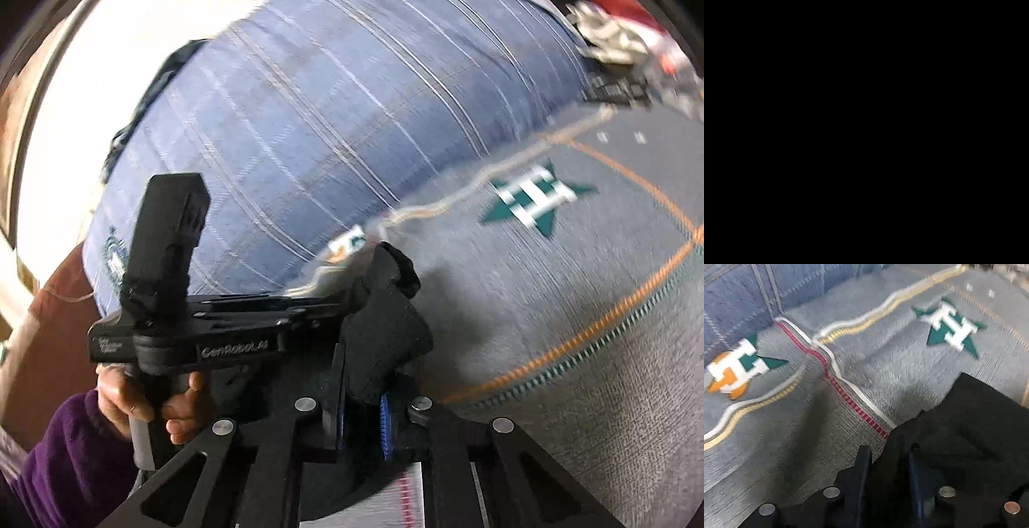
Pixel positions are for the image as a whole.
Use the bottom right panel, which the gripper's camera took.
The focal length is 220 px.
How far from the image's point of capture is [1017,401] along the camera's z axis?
19.0 centimetres

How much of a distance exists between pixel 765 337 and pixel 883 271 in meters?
0.203

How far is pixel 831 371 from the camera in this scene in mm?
185

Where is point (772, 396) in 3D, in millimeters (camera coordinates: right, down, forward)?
(-83, 0, 176)

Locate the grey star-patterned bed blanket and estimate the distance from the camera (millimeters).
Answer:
[829,418], 169 millimeters

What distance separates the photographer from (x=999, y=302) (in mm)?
287

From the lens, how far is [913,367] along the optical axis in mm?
197

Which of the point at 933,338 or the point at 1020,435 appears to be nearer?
the point at 1020,435

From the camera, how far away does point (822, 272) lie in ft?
0.742

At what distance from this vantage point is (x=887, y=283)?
10.85 inches

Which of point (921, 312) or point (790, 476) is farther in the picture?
point (921, 312)

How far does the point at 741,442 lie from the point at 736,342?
115 mm

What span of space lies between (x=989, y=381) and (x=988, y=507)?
0.172 m

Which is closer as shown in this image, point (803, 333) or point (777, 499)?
point (777, 499)

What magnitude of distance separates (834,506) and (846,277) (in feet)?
0.890

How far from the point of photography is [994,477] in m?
0.130

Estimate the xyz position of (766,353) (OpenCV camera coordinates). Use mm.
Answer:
(-105, -43, 205)

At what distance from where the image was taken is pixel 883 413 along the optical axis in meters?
0.173
